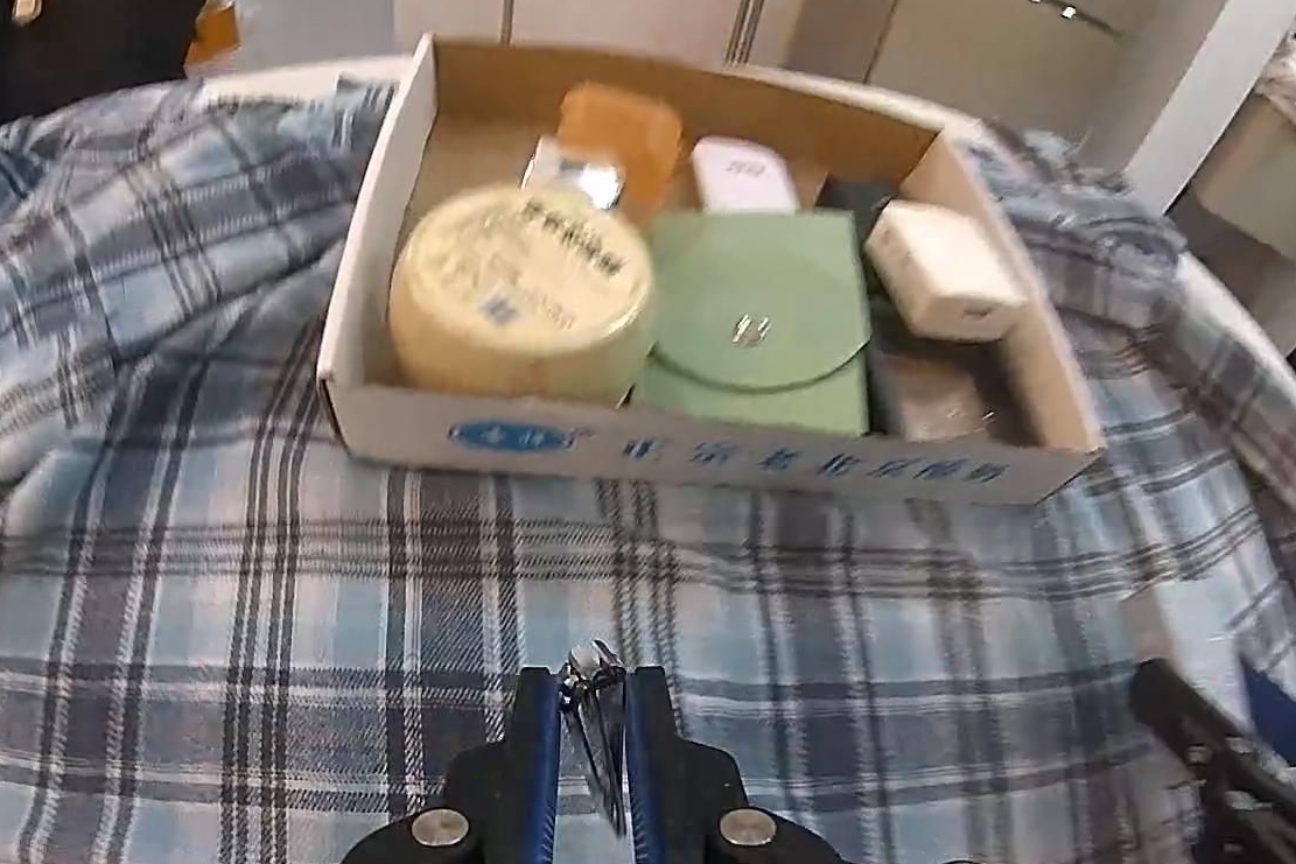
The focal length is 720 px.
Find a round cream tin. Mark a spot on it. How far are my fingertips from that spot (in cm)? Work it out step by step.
Where the fingertips would meet: pixel (588, 689), depth ≈ 13.1 cm
Round cream tin: pixel (520, 287), depth ≈ 17.4 cm
Forward = object depth − fingertip depth = 17.4 − 13.1 = 4.3 cm
Right of the fingertips ≈ -1.7 cm
Down from the fingertips ≈ -8.9 cm
Total distance = √(forward² + right² + down²) = √(4.3² + (-1.7)² + (-8.9)²) = 10.0 cm
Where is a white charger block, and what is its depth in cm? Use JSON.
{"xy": [940, 269], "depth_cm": 21.9}
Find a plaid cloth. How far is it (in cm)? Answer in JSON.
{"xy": [124, 590], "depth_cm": 17.3}
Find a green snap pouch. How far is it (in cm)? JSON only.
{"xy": [754, 322], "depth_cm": 21.4}
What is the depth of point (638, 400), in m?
0.212
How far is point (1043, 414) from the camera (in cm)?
22.2
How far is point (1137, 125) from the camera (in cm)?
113.2
